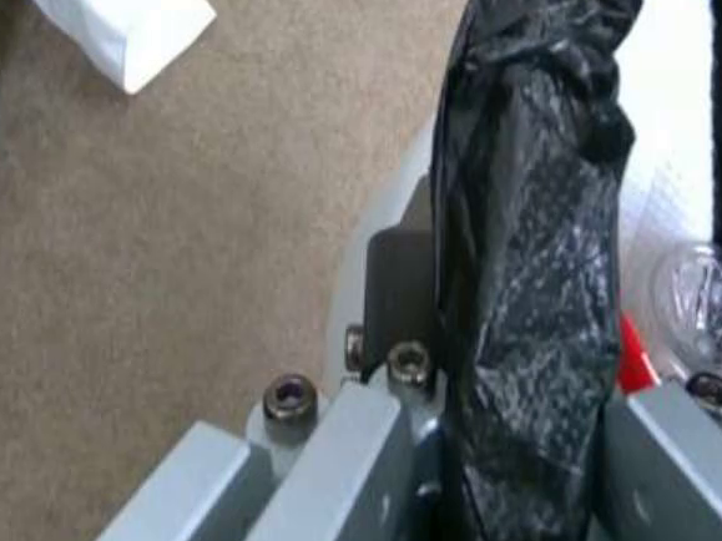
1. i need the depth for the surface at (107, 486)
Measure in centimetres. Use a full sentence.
The depth of the surface at (107, 486) is 42.0cm.
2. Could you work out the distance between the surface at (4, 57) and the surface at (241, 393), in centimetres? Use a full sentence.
The distance of the surface at (4, 57) from the surface at (241, 393) is about 26.1cm.
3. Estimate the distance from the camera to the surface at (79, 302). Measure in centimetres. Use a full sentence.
In this image, the depth of the surface at (79, 302) is roughly 44.4cm.
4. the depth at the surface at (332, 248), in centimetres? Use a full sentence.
From the viewpoint of this photo, the surface at (332, 248) is 52.9cm away.
